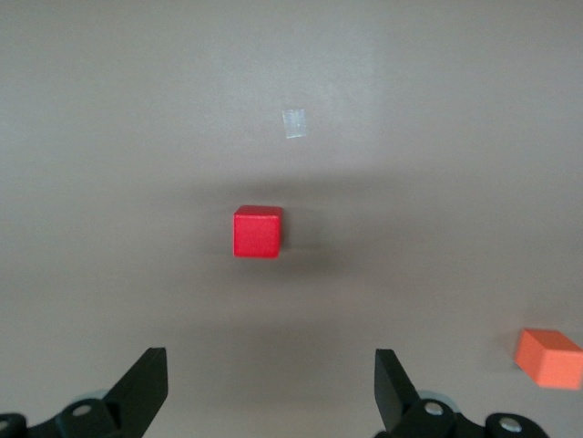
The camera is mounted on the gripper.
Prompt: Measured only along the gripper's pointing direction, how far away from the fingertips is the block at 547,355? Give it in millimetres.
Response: 238 millimetres

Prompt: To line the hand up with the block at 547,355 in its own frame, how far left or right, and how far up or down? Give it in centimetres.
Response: right: 30.7 centimetres / down: 11.4 centimetres

